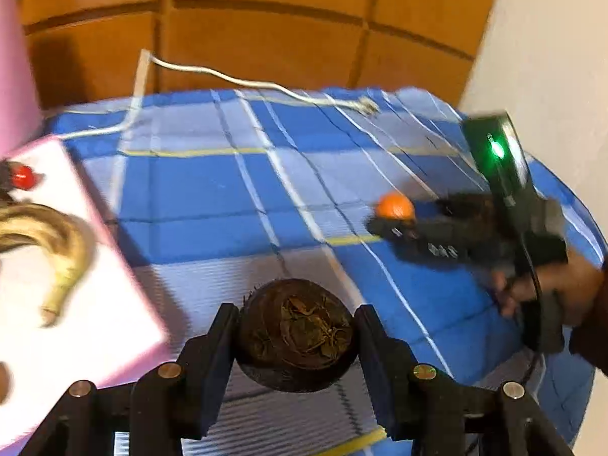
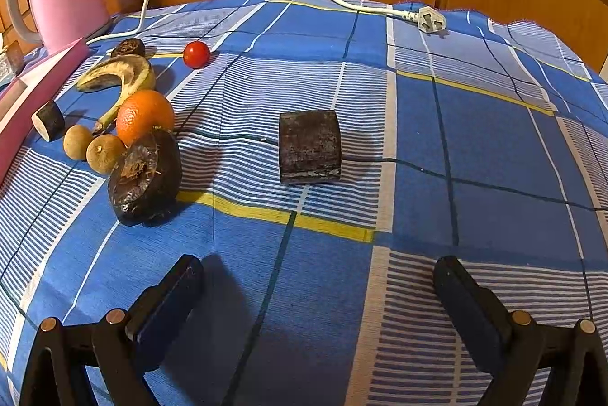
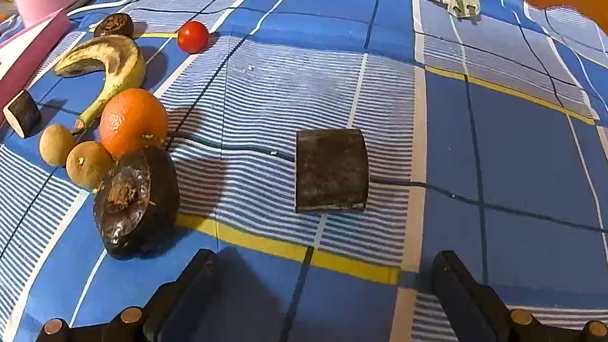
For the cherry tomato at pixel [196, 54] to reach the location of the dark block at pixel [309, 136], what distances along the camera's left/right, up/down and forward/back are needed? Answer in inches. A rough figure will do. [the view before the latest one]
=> right by 4, down by 4, back by 4
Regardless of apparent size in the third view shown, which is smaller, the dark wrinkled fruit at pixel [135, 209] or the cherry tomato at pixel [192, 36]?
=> cherry tomato
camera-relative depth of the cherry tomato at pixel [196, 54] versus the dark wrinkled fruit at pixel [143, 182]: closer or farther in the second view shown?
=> farther
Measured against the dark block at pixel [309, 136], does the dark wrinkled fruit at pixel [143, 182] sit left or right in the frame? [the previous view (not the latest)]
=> left
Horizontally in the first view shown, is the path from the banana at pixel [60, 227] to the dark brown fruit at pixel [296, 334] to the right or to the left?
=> right
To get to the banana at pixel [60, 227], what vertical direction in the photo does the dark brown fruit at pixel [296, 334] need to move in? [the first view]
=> up
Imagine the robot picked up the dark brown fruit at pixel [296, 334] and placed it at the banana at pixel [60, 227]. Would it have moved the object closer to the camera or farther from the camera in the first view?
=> farther
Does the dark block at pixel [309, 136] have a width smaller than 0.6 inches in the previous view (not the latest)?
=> no
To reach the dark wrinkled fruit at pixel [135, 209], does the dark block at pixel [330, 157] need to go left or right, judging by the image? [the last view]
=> left
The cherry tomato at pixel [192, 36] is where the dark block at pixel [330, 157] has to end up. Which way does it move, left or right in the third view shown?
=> left
